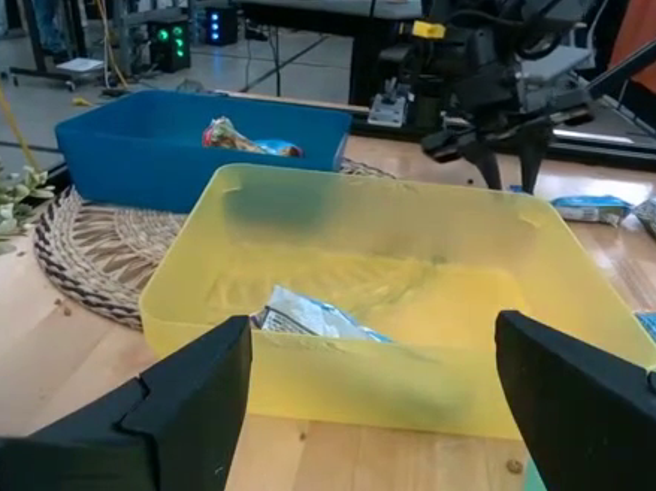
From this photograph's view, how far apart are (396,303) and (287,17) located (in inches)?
41.34

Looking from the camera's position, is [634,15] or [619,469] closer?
[619,469]

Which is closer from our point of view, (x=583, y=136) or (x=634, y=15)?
(x=583, y=136)

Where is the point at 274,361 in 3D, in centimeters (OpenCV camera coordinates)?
(-2.7, 5.8, 24.1)

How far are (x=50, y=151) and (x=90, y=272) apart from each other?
3083 millimetres

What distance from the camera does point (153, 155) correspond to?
0.421 meters

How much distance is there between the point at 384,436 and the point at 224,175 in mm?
223

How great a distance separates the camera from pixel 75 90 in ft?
13.661

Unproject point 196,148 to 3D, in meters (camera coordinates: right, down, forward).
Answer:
(-0.112, -0.083, 0.411)

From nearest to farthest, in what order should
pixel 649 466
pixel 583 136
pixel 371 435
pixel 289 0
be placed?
pixel 649 466, pixel 371 435, pixel 583 136, pixel 289 0

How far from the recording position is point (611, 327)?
10.65 inches

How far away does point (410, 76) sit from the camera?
695 mm

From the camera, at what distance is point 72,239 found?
1.315 ft

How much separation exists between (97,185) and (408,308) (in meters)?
0.307

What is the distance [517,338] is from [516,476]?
0.193 meters

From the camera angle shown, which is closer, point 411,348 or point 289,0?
point 411,348

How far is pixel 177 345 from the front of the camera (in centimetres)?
24.0

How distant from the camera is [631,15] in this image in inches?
157.36

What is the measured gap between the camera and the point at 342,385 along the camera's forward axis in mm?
250

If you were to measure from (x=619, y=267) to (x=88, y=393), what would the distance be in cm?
44.5

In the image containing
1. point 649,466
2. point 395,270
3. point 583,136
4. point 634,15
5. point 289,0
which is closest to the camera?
point 649,466

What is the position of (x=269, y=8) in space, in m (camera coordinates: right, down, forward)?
(-0.148, -0.600, 1.210)

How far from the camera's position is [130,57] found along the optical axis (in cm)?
465.9
